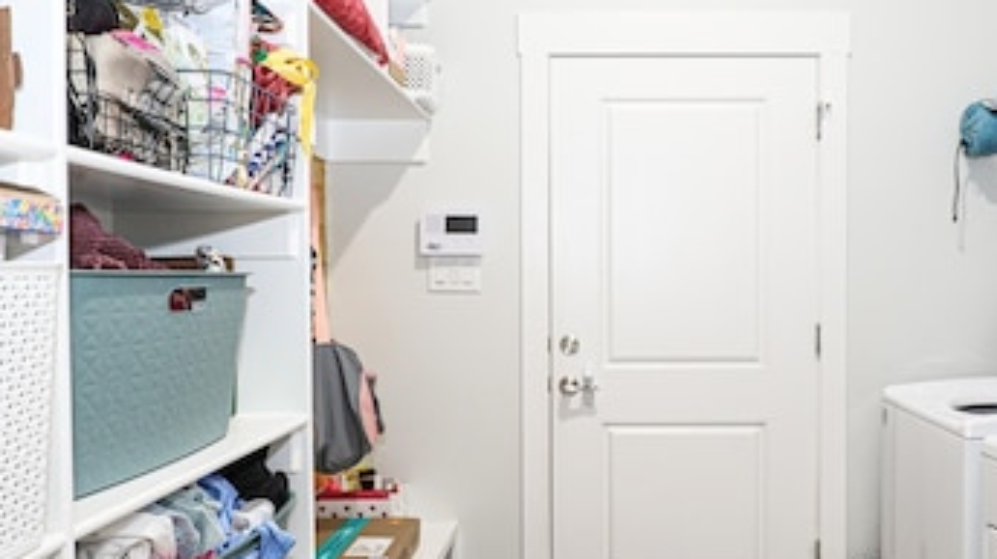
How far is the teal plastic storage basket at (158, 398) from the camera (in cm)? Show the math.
Edge pixels: (84, 270), (84, 497)
True span ≈ 28.0 cm
Span in the image = 497 - 270 = 227 px
Focal length ≈ 840 px
Distance from the camera = focal length × true span / span in the image = 840 × 28.0 / 227 = 103.6 cm
